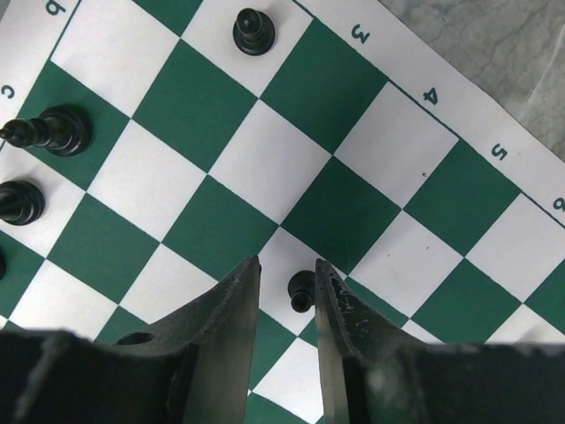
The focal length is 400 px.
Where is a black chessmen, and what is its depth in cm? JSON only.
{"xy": [254, 27], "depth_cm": 13.4}
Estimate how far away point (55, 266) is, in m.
0.17
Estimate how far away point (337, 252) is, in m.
0.17
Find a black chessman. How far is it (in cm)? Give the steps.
Position in the image: (58, 132)
Opposite edges: (13, 120), (90, 137)
Apparent span = √((90 - 13)² + (137 - 120)²) = 79 px
Real span ≈ 2.9 cm
Depth = focal length × real span / apparent span = 400 × 2.9 / 79 = 14.7 cm
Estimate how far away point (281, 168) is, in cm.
16.2
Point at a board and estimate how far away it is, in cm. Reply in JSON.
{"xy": [324, 149], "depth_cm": 16.1}
